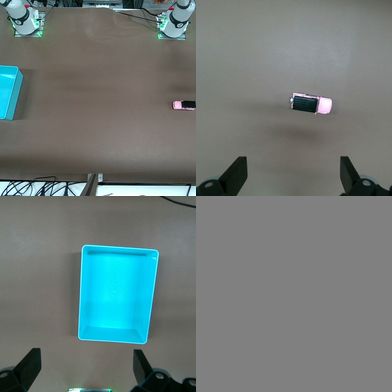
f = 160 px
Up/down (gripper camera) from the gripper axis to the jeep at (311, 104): up
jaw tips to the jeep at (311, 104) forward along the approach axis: 31.3 centimetres
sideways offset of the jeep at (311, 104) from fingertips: right 3.1 centimetres
